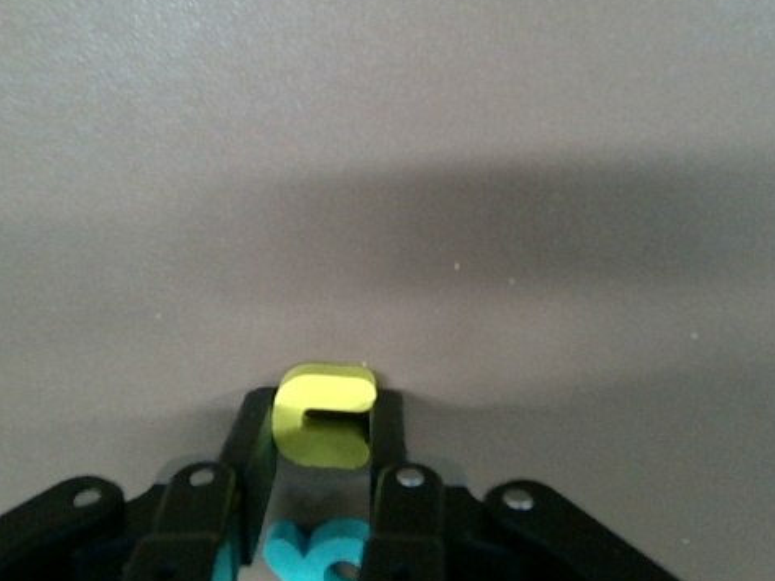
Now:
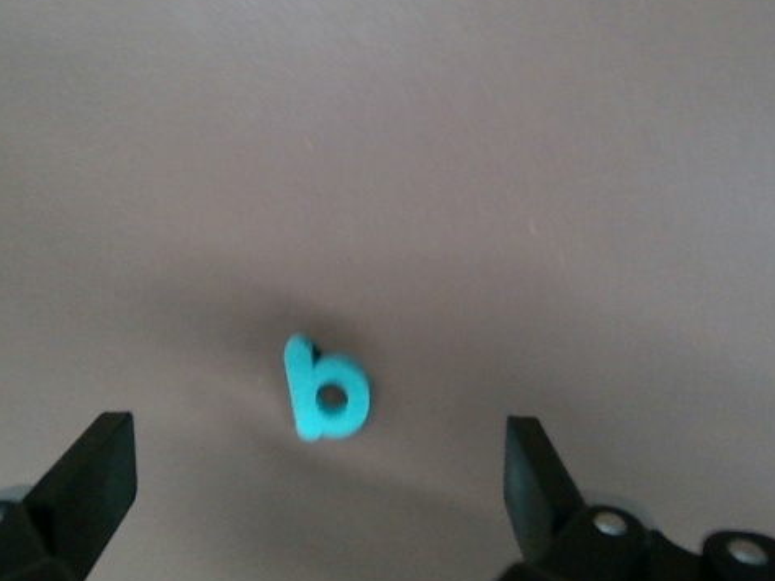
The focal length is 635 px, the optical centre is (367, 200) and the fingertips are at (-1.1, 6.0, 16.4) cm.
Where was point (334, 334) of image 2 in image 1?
[311, 504]
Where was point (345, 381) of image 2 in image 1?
[348, 554]
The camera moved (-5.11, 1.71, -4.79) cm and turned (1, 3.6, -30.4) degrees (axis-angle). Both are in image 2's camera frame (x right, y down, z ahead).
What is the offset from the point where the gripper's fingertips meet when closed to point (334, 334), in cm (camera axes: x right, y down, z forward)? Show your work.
Match in image 1: (311, 504)
Lens distortion: small
Corrected for the turn = (311, 504) rotated by (-1, -3.6, 30.4) degrees = (119, 439)
Shift in x = 119 − 334 = -215 px
Pixels from centre = 119 − 367 = -248 px
Depth = (focal length × move right − pixels from centre × move ahead) / shift = (635 × (-5.11) − (-248) × (-4.79)) / (-215) = (-3244.85 − 1187.92) / (-215) = -4432.77 / (-215) = 20.6 cm
Right of the camera = (x − centre x) × depth / focal length = (334 − 367) × 20.6 / 635 = -1.1 cm
Down from the camera = (y − centre y) × depth / focal length = (334 − 200) × 20.6 / 635 = 4.3 cm
From the fingertips = (right, down, depth) − fingertips = (-1.1, 4.3, 20.6) − (-1.1, 6.0, 16.4) = (0.0, -1.7, 4.2) cm
Between the fingers? no
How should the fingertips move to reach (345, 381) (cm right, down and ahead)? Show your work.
Match in image 1: (348, 554)
Lens distortion: small
Corrected for the turn = (348, 554) rotated by (-1, -3.6, 30.4) degrees = (126, 503)
Shift in x = 126 − 345 = -219 px
Pixels from centre = 126 − 367 = -241 px
Depth = (focal length × move right − pixels from centre × move ahead) / shift = (635 × (-5.11) − (-241) × (-4.79)) / (-219) = (-3244.85 − 1154.39) / (-219) = -4399.24 / (-219) = 20.1 cm
Right of the camera = (x − centre x) × depth / focal length = (345 − 367) × 20.1 / 635 = -0.7 cm
Down from the camera = (y − centre y) × depth / focal length = (381 − 200) × 20.1 / 635 = 5.7 cm
From the fingertips = (right, down, depth) − fingertips = (-0.7, 5.7, 20.1) − (-1.1, 6.0, 16.4) = (0.4, -0.3, 3.7) cm
Between the fingers? no
